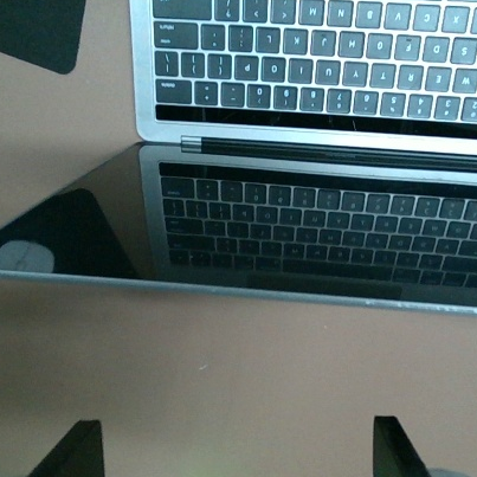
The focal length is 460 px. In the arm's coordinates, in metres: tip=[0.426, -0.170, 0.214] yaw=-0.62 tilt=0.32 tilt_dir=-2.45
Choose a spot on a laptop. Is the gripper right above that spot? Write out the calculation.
Laptop: pixel (348, 124)
Where the gripper would land: (278, 229)
Error right in the picture ≈ 0.051 m
Error up in the picture ≈ 0.080 m
Picture right, in the arm's axes = (cos(yaw), sin(yaw)) = (cos(-0.62), sin(-0.62)) = (0.814, -0.581)
Picture up, in the arm's axes = (-sin(yaw), cos(yaw)) = (0.581, 0.814)
Move = error right × picture right + error up × picture up = 0.051 × (0.814, -0.581) + 0.080 × (0.581, 0.814) = (0.088, 0.035) m
Target = tip + move = (0.426, -0.170) + (0.088, 0.035) = (0.514, -0.135) m
Distance to move = √(0.088² + 0.035²) = 0.095 m
Lined up (within 0.02 m)? 0.095 ≥ 0.02, so no
